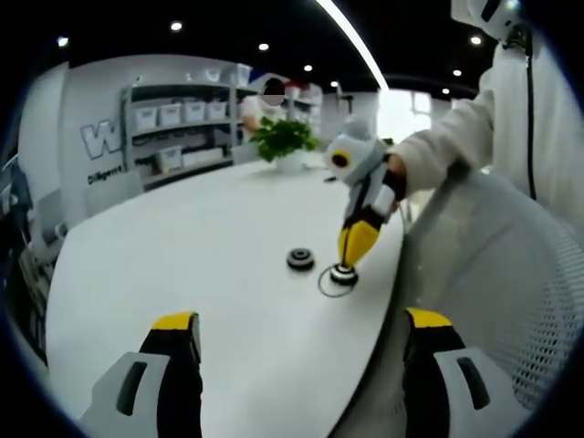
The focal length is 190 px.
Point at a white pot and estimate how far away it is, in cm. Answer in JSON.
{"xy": [288, 164], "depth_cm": 96.8}
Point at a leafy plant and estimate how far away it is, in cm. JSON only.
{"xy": [280, 137], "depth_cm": 87.4}
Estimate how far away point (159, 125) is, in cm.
154.7
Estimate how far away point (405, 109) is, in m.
3.798
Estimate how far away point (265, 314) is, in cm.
21.7
